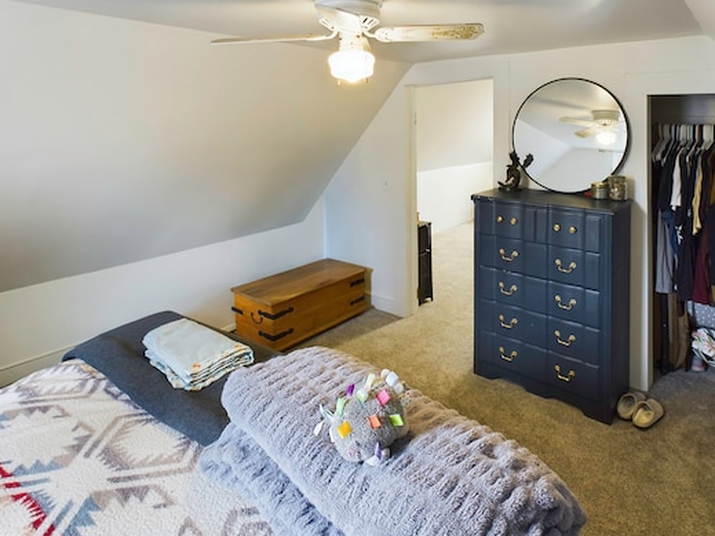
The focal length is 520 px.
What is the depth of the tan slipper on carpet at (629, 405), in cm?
280.1
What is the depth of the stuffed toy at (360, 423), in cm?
118.3
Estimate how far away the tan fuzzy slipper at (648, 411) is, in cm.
274.2
